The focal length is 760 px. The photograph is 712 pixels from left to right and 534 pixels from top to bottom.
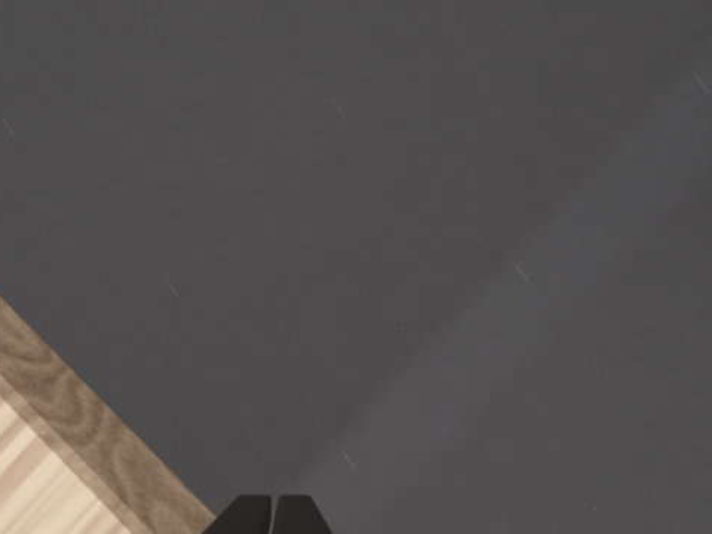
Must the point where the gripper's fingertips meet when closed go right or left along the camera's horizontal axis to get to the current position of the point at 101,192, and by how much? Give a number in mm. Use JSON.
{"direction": "left", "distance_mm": 276}

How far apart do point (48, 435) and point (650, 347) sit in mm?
737

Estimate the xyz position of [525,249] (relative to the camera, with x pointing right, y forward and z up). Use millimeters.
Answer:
(180, 806, 18)

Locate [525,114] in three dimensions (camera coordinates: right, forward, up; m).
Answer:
(0.181, 0.813, 0.162)

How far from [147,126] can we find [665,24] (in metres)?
0.572

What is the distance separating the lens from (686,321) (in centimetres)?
78.3

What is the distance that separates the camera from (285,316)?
2.731 feet

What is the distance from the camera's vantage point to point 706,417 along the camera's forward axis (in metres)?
0.776

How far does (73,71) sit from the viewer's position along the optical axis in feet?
2.875

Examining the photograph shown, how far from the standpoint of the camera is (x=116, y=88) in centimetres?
86.9

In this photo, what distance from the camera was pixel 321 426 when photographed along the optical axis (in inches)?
32.36

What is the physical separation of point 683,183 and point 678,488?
0.313 meters

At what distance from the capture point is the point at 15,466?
0.145 m

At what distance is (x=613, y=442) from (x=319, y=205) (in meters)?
0.397

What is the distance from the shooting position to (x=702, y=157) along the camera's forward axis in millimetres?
789

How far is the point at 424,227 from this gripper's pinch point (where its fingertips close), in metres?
0.712

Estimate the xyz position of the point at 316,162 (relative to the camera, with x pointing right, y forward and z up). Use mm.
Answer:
(-43, 837, 115)

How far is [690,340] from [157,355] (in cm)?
56.7

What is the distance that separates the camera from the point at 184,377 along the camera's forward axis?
843mm

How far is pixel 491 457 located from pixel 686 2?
52.0cm
